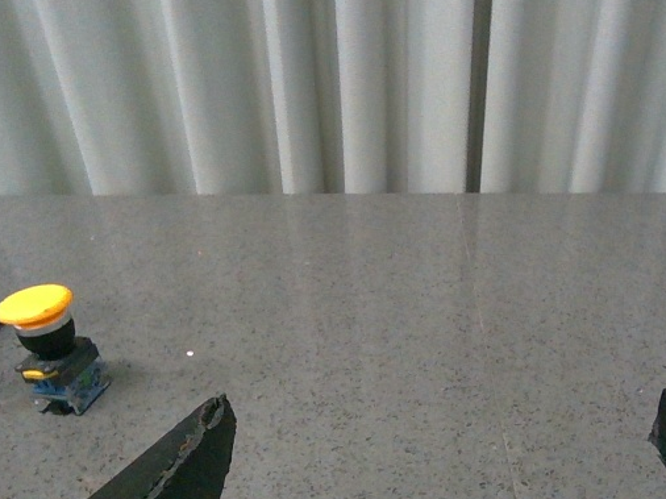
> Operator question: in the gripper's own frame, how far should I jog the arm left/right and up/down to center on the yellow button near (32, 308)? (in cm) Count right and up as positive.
[-21.2, -8.8]
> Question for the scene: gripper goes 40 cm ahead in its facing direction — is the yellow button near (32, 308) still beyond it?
no
